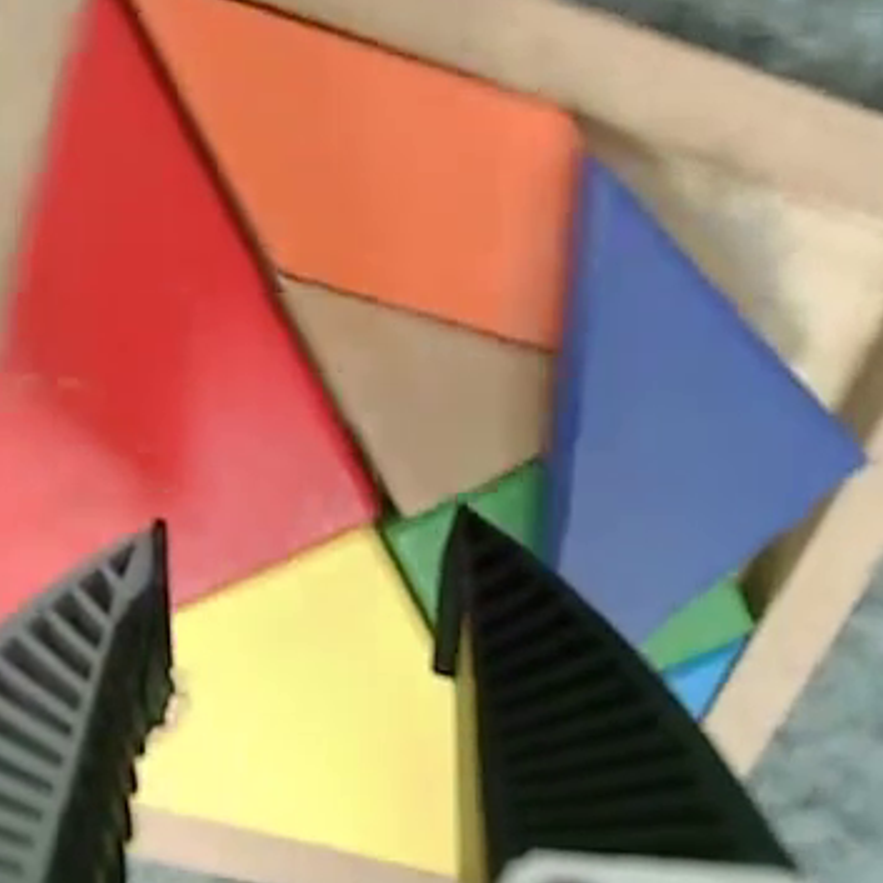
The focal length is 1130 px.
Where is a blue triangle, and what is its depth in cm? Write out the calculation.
Pixel: (689, 451)
Opposite edges: (549, 472), (731, 307)
Span in the image = √((731 - 549)² + (472 - 307)²) = 246 px
Actual span ≈ 2.7 cm
Depth = focal length · actual span / span in the image = 1130 · 2.7 / 246 = 12.4 cm
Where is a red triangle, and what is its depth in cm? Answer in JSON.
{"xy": [151, 388], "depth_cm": 12.9}
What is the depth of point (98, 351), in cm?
12.7
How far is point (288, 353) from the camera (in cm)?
12.8
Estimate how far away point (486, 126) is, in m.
0.119
